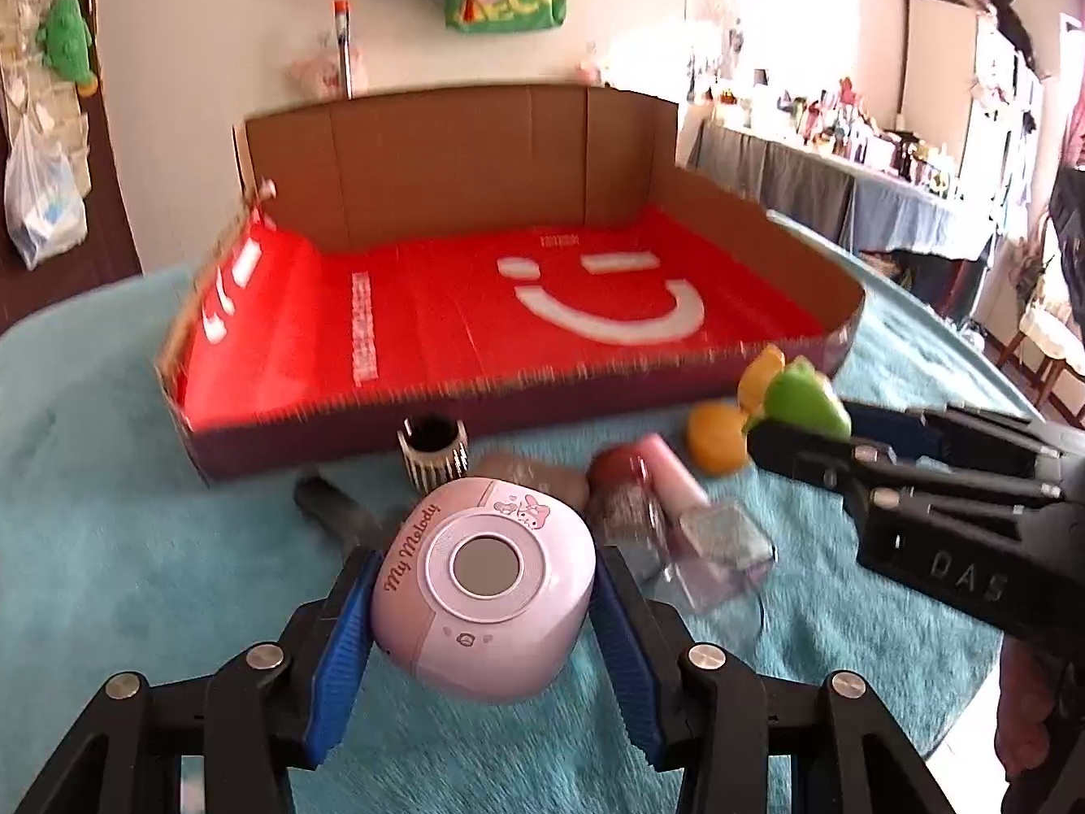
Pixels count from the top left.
70 mm wide hole, the pink gadget at column 488, row 574 pass or not
Return a boolean.

True

Please tell me the depth of the pink gadget at column 488, row 574 as seen from the camera. In millimetres, please. Answer in a sentence.

Relative to the camera, the pink gadget at column 488, row 574 sits at a depth of 100 mm.

